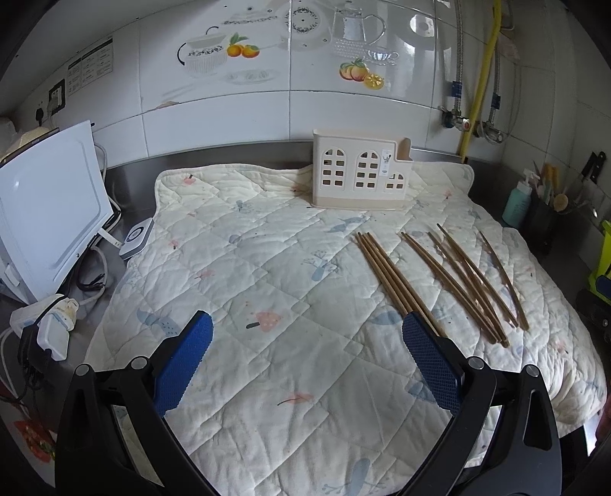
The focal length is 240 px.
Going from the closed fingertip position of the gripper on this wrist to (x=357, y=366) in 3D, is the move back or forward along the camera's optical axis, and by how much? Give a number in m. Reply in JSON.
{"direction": "forward", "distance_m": 0.070}

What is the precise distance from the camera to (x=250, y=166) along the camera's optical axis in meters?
0.443

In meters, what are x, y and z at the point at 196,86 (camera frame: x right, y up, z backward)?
(-0.225, 0.325, -0.355)

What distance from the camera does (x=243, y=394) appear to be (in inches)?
6.79

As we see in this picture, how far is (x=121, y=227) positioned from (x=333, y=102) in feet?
1.766

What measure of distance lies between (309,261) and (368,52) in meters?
0.441

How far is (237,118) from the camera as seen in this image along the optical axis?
0.416 meters

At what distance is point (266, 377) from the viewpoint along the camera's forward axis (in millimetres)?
189

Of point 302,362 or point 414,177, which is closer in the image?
point 302,362

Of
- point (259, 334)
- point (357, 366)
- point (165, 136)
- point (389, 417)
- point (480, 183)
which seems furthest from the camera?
point (480, 183)

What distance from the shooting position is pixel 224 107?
0.397 metres

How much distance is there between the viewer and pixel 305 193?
1.621ft

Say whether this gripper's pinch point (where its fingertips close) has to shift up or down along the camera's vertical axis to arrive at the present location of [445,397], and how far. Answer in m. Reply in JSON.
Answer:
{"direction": "down", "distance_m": 0.018}

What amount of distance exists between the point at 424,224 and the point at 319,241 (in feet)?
0.711

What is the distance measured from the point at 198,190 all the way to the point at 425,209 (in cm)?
48.8

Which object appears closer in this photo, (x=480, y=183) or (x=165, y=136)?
(x=165, y=136)

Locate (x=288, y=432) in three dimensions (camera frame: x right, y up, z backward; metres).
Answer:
(-0.016, -0.152, -0.148)

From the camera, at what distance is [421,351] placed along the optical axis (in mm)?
85

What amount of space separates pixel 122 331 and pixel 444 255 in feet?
1.553

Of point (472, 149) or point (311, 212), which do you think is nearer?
point (311, 212)

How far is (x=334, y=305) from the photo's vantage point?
261 mm

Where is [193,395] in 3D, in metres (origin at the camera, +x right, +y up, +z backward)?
(-0.105, -0.135, -0.164)

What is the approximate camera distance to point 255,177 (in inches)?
18.08

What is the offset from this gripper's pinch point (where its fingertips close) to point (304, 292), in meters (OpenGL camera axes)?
(-0.004, -0.019, -0.147)

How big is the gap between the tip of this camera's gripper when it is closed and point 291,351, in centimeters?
10.7

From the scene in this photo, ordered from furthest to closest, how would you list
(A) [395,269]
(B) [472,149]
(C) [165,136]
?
1. (B) [472,149]
2. (C) [165,136]
3. (A) [395,269]

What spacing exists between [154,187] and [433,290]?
1.918 ft
